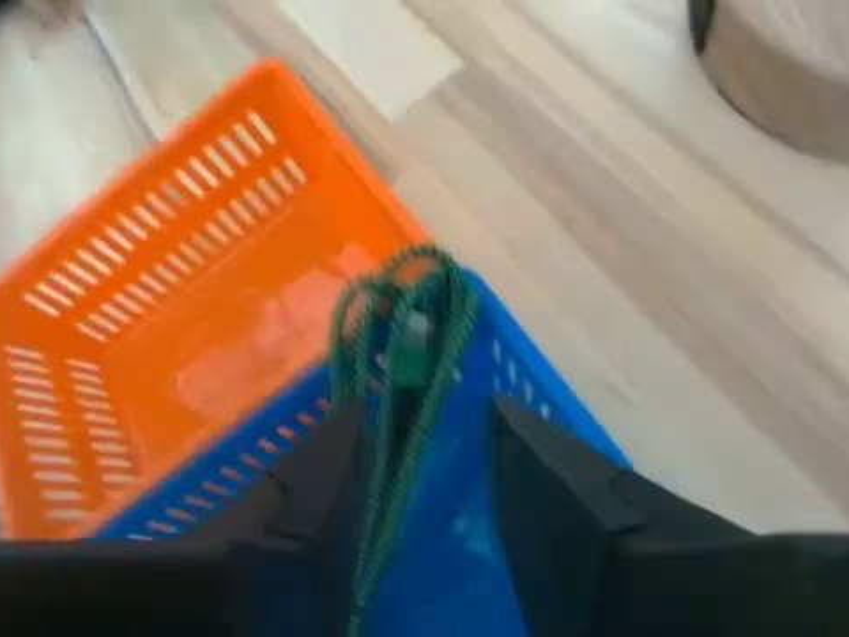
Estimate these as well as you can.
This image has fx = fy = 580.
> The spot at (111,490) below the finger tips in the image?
Yes.
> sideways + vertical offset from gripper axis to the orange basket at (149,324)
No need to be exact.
11 centimetres left, 3 centimetres down.
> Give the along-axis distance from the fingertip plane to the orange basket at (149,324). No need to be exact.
Around 14 centimetres.
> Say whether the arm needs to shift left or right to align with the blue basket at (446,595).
Right.
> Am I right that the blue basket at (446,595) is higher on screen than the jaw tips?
No.
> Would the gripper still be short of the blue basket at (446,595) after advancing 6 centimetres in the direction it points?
No.
